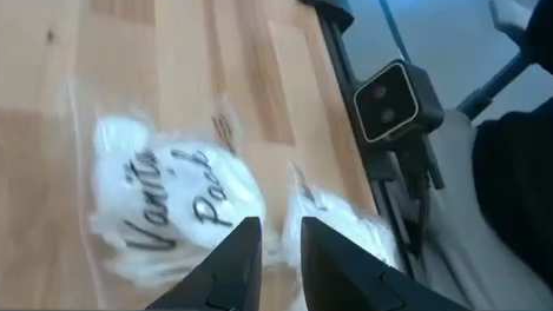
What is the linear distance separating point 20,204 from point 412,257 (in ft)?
0.73

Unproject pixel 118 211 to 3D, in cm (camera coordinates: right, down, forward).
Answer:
(-5.8, 2.1, 13.7)

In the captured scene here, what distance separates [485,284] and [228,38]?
564 millimetres

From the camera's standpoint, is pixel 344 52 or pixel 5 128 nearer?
pixel 5 128

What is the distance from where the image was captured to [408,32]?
2395 millimetres

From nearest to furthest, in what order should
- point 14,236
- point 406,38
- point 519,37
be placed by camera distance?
point 14,236 < point 519,37 < point 406,38

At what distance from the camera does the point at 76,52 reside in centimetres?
19.5

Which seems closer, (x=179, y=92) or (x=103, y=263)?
(x=103, y=263)

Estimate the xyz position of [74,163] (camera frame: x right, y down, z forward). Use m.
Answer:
(-0.092, 0.003, 0.168)

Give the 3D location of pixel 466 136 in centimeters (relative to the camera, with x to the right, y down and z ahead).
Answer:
(35.1, -3.6, 73.2)

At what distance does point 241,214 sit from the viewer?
16.1 cm

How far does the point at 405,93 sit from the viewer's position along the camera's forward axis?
9.71 inches

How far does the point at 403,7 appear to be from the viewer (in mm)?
2539

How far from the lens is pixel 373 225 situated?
0.679ft

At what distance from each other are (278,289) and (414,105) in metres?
0.14

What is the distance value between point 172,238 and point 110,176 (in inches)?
1.32

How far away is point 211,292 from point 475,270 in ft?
2.15

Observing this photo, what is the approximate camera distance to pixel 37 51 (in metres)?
0.18

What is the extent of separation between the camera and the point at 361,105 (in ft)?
0.90

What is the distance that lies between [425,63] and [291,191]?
2.34 metres

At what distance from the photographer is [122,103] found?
0.20 metres

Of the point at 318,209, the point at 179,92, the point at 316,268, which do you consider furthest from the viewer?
the point at 179,92

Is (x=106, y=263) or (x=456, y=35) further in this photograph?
(x=456, y=35)
